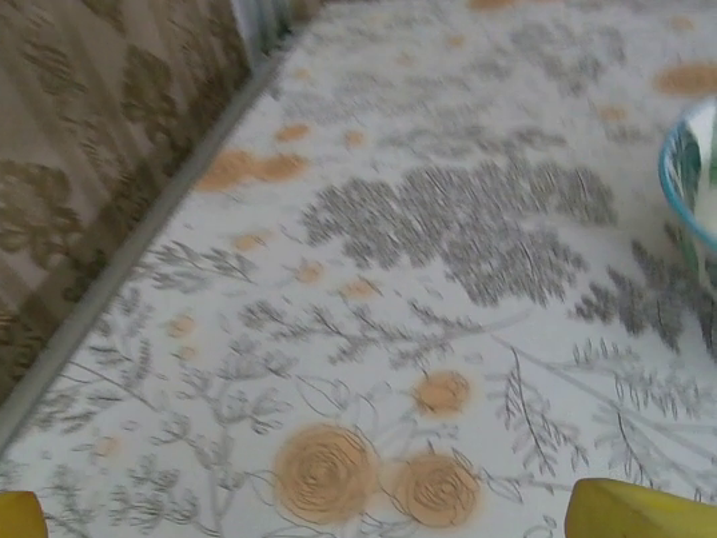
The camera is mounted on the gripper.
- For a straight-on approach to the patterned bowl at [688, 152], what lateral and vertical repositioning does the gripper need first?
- 144 millimetres to the right / 45 millimetres up
